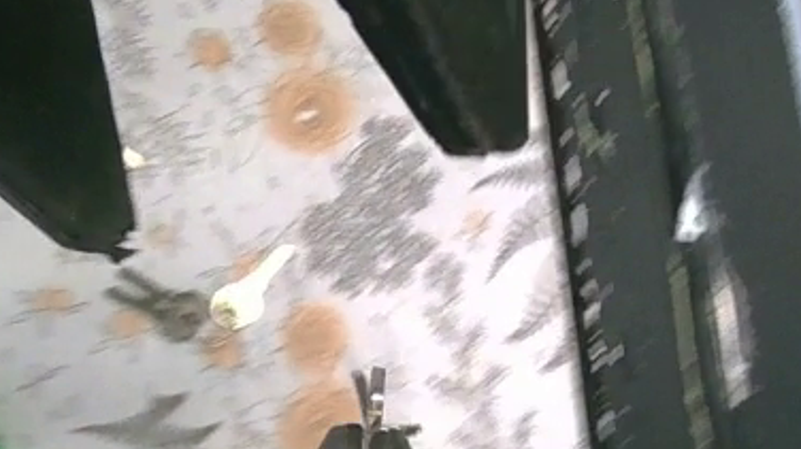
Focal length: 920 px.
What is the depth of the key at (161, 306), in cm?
41.3
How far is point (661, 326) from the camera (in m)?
0.415
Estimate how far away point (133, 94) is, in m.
0.416
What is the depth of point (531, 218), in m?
0.420
